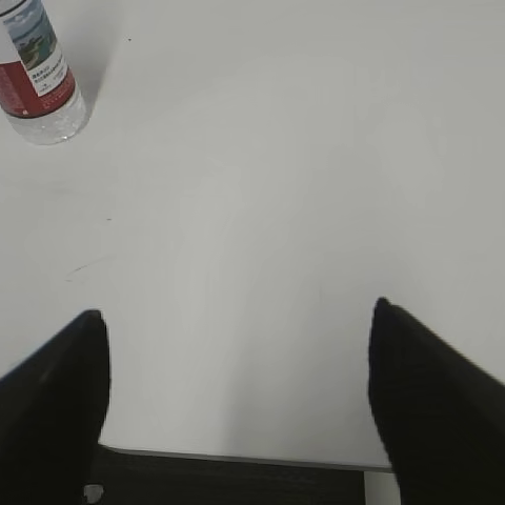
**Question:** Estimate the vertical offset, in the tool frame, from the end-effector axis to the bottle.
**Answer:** up by 0.048 m

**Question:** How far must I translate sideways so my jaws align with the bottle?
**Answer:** left by 0.153 m

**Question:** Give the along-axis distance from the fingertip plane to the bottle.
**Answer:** 0.288 m

